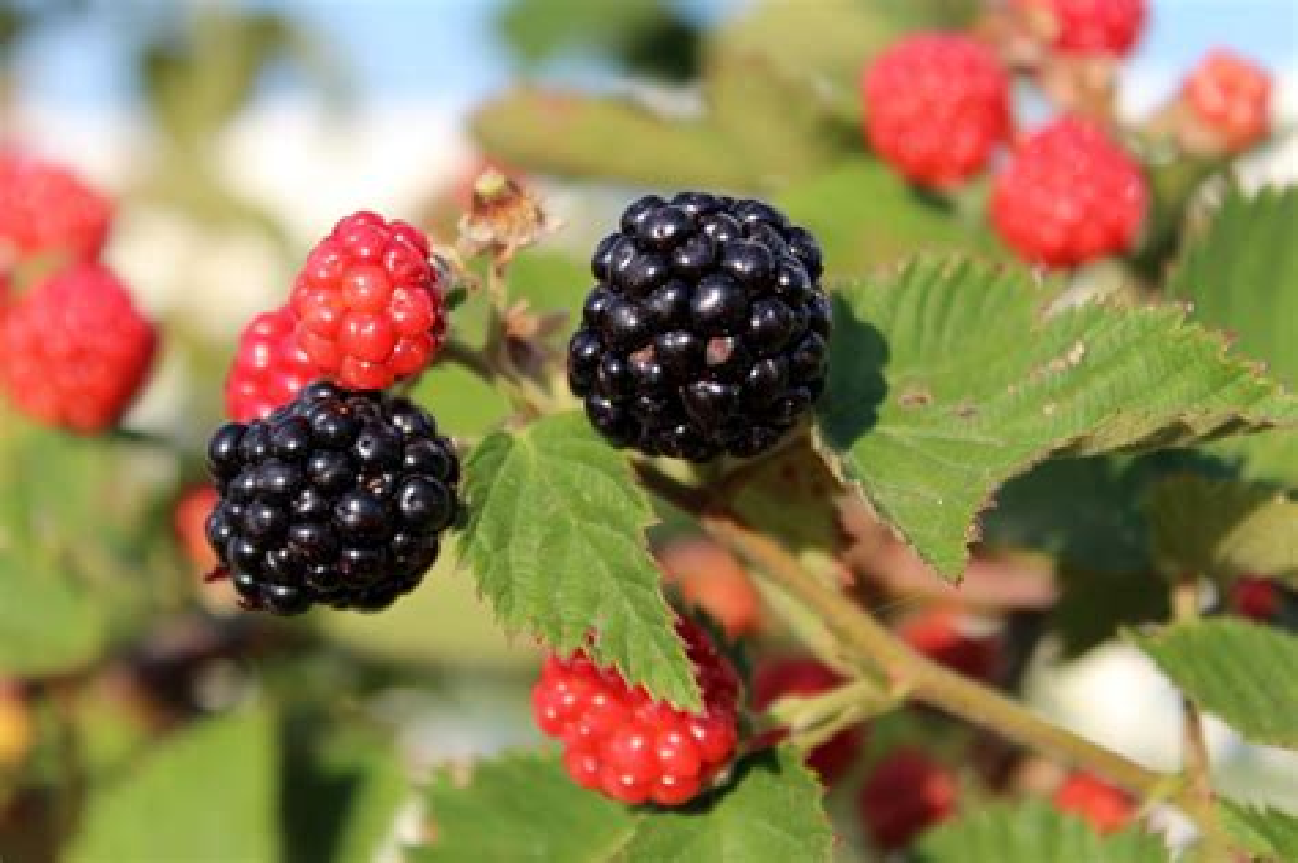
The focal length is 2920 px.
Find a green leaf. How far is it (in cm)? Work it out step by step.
Position in the image: (573, 552)
Edges: (497, 434), (688, 708)
Apparent span = √((688 - 497)² + (708 - 434)²) = 334 px
Actual span ≈ 2.8 cm
Distance = focal length × actual span / apparent span = 2920 × 2.8 / 334 = 24.5 cm
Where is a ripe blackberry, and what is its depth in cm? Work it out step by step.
Position in the image: (702, 327)
Edges: (639, 447), (765, 206)
Apparent span = √((765 - 639)² + (447 - 206)²) = 272 px
Actual span ≈ 2.3 cm
Distance = focal length × actual span / apparent span = 2920 × 2.3 / 272 = 24.7 cm
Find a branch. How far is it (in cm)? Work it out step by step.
Position in the image: (918, 667)
Edges: (639, 469), (1209, 831)
Apparent span = √((1209 - 639)² + (831 - 469)²) = 675 px
Actual span ≈ 6.0 cm
Distance = focal length × actual span / apparent span = 2920 × 6.0 / 675 = 26.0 cm
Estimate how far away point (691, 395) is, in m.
0.241
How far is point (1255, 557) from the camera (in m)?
0.278
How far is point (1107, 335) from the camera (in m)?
0.258
